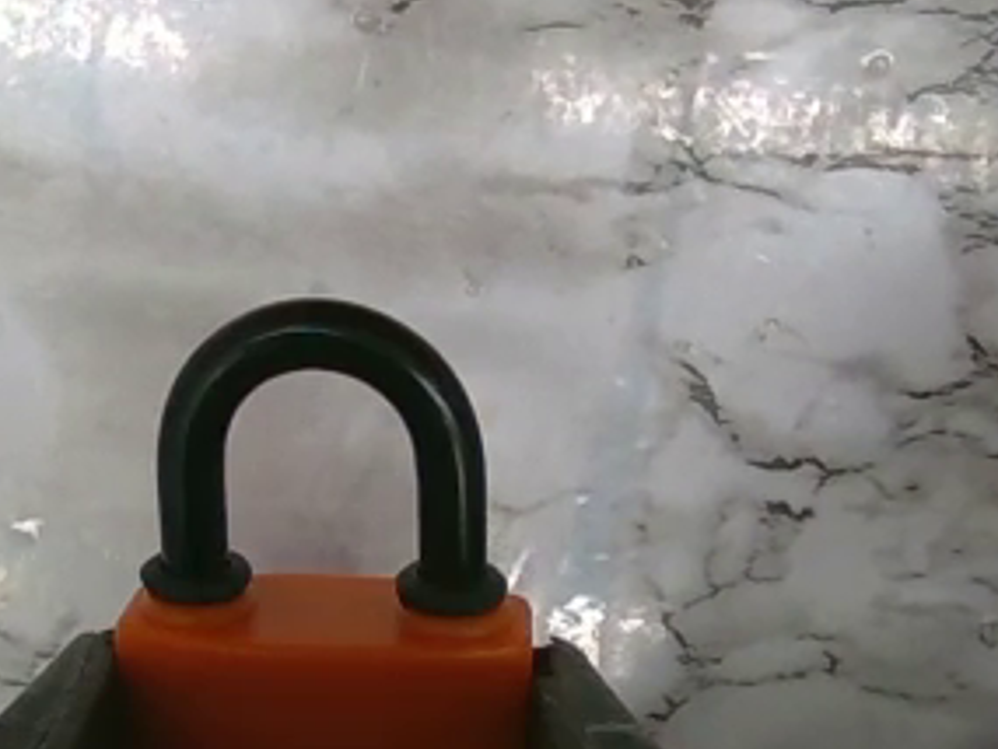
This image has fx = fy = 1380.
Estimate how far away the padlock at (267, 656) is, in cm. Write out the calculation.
Actual size ≈ 4.0 cm
Edges: (117, 656), (534, 656)
Size in pixels = 534 − 117 = 417 px
Depth = focal length × actual size / size in pixels = 1380 × 4.0 / 417 = 13.2 cm
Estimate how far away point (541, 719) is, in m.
0.129
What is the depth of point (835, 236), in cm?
18.0
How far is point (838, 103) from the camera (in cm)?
17.6
